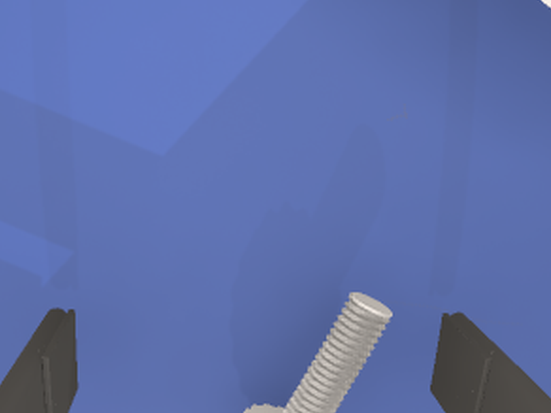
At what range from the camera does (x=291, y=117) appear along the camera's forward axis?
12.4 centimetres

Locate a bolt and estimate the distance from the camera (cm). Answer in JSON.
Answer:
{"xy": [312, 406], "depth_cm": 12.1}

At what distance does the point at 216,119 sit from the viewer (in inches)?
4.81

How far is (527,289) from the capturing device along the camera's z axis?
0.456 ft

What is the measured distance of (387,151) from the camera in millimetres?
128

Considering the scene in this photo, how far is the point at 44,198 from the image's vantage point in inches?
4.78

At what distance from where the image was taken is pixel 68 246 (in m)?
0.124

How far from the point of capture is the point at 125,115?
120mm
